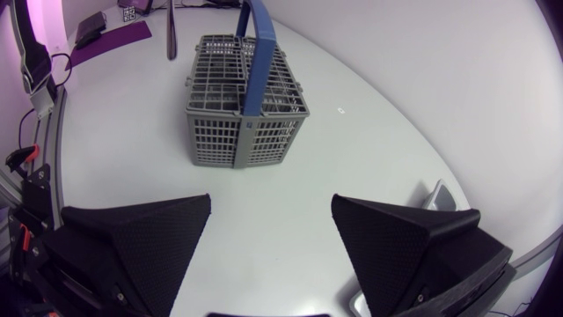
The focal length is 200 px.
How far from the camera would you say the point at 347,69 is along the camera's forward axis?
65.0 cm

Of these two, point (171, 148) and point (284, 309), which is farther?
point (171, 148)

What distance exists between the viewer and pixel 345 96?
52.4 centimetres

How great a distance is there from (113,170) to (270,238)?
0.27 m

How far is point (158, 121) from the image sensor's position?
0.32m

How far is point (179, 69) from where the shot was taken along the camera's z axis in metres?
0.43

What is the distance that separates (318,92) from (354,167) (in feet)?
0.76

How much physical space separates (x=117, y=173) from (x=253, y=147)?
0.23 meters

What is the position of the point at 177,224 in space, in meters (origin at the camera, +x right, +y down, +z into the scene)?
(-0.040, 0.031, 0.072)

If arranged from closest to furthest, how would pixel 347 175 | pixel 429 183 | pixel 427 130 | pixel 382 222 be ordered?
pixel 382 222
pixel 347 175
pixel 429 183
pixel 427 130

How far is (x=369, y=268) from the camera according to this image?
6.9 centimetres

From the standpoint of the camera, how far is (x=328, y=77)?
1.850ft

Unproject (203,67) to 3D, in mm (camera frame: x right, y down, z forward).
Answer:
(-97, -112, 250)

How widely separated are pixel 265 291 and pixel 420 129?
0.67m

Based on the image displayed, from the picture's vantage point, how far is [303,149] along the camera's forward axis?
1.201 feet

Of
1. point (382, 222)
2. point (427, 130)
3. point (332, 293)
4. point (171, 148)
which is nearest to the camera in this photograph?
point (382, 222)

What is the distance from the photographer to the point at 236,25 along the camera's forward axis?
0.68m

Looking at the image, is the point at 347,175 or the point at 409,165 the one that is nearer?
the point at 347,175

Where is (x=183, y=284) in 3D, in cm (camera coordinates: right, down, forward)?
(-11.1, 16.9, 18.6)

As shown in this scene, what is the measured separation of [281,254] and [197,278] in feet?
0.38

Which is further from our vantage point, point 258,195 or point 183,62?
point 183,62

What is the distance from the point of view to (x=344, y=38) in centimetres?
63.1

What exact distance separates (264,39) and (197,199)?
0.14m
